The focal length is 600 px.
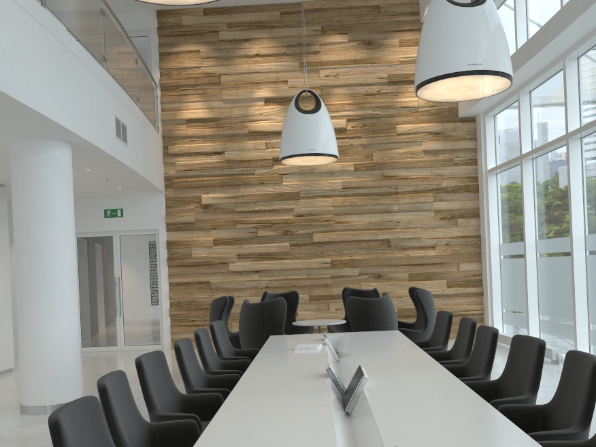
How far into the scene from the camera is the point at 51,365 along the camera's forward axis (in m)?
6.75

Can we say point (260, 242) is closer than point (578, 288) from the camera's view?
No

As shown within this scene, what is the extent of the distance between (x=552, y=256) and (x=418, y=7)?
5689 mm

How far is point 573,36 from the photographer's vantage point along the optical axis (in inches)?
303

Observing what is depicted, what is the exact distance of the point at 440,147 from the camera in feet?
38.4

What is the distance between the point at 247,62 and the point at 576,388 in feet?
33.1

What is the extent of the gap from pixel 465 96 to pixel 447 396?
3.37 metres

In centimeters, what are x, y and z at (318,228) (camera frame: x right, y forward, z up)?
(41, 1179, -10)

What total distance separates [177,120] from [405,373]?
9105mm

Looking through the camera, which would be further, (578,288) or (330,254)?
(330,254)

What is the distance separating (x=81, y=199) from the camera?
40.0 feet

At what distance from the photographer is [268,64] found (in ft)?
39.7

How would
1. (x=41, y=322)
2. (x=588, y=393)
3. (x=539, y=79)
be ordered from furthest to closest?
1. (x=539, y=79)
2. (x=41, y=322)
3. (x=588, y=393)

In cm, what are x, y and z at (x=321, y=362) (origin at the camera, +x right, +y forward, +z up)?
(19, 484, -113)

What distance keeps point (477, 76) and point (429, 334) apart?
4393 millimetres

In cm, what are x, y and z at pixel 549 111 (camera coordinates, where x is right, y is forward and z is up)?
(381, 917, 170)

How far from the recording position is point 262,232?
1186 centimetres

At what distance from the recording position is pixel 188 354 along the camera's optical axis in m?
4.92

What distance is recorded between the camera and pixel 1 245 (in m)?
10.0

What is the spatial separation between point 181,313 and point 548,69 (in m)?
7.77

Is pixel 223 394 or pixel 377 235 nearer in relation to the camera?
pixel 223 394

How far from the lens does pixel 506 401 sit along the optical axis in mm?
3751

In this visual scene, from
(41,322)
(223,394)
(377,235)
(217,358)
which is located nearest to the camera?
(223,394)
